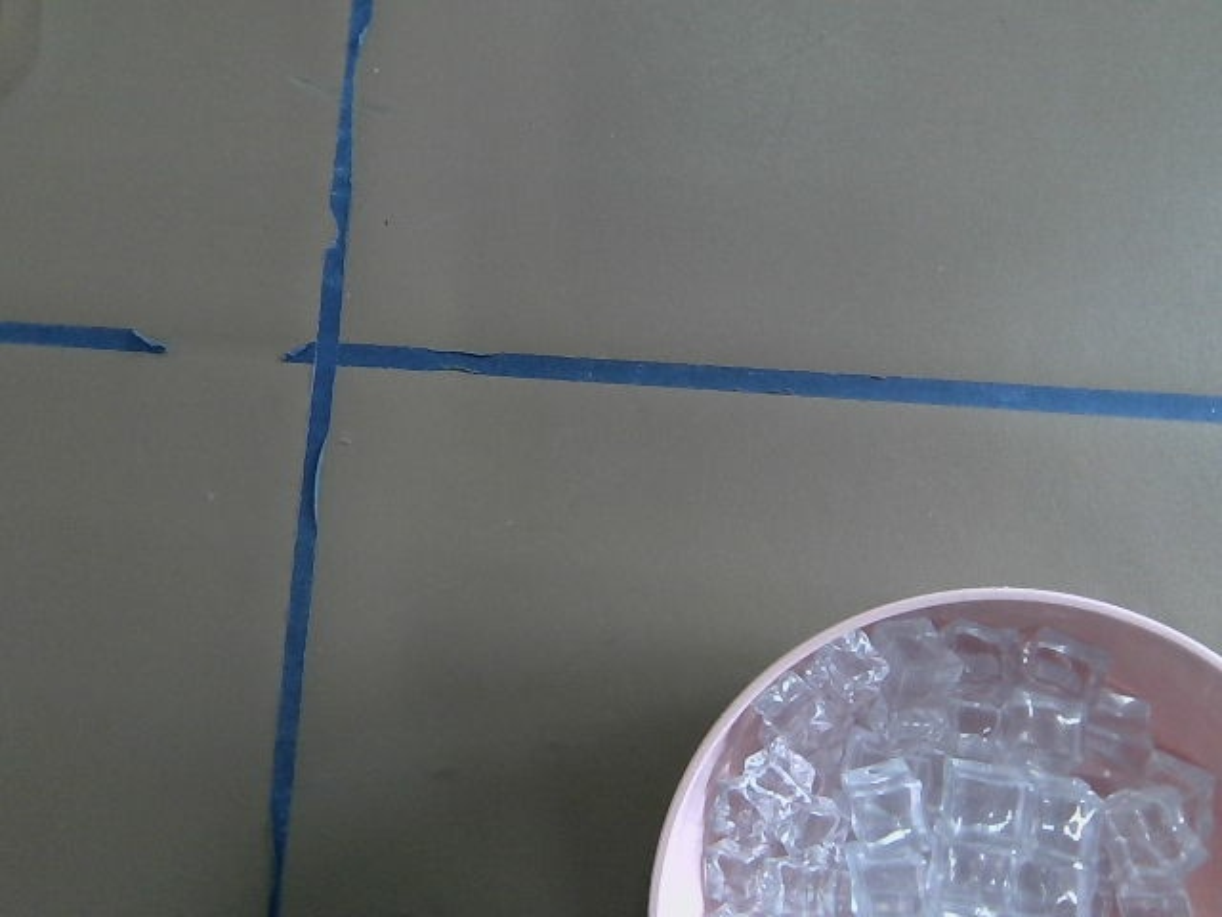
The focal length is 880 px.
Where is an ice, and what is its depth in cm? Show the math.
Position in the image: (881, 791)
Endpoints: (878, 765), (891, 844)
Span in the image = √((891 − 878)² + (844 − 765)²) = 80 px
Real span ≈ 2.6 cm
Distance = focal length × real span ÷ span in the image = 880 × 2.6 ÷ 80 = 28.6 cm
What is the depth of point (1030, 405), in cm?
34.5
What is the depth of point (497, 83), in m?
0.38
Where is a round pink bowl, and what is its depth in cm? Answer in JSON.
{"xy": [1159, 667], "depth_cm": 27.0}
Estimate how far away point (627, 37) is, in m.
0.37
